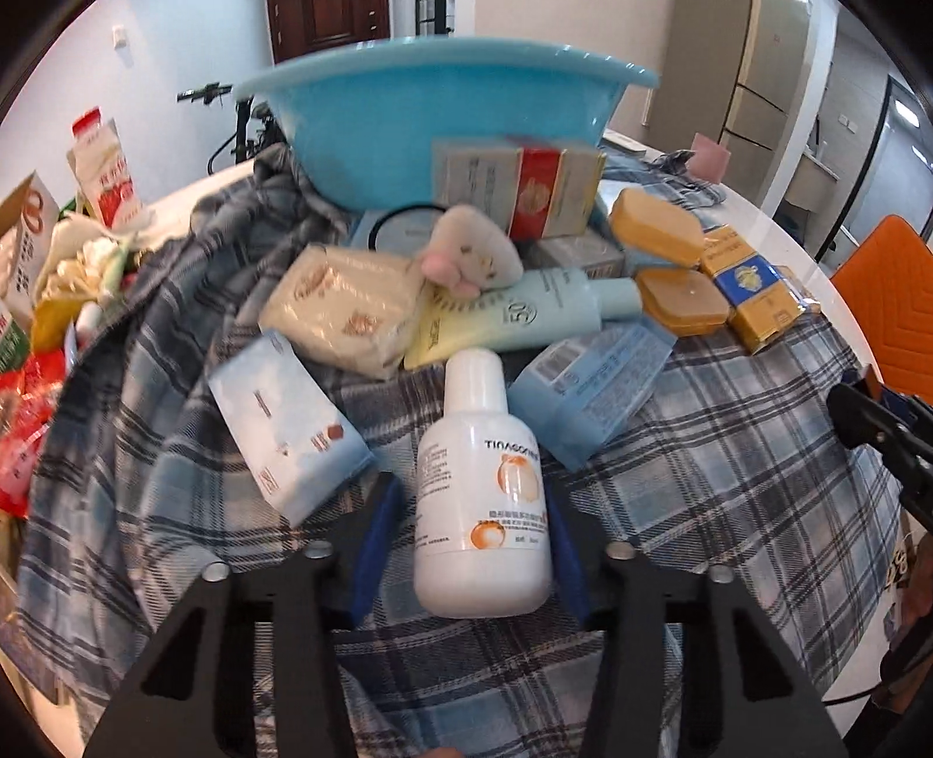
[request] Range to the white bottle near x=481, y=525? Give it in centimetres.
[reply] 8.3
[request] How far does the camera sit from the sunscreen tube near x=555, y=304? Give it in centimetres.
[reply] 14.9
[request] For my lab report, what is the width of the white bottle near x=481, y=525? Give it in centimetres.
[reply] 3.5
[request] Give me the range from the camera to the plaid cloth near x=733, y=469. Give it in centimetres.
[reply] 13.0
[request] Depth estimate for the blue basin near x=361, y=114, please. Give it in centimetres.
[reply] 12.8
